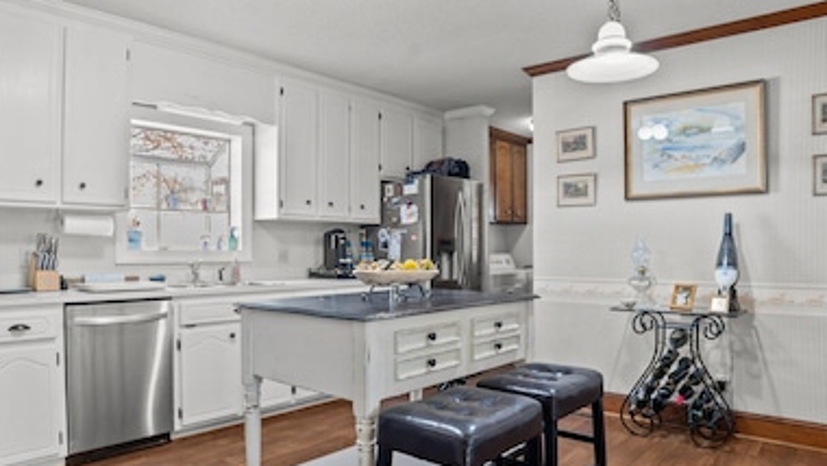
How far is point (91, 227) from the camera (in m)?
3.486
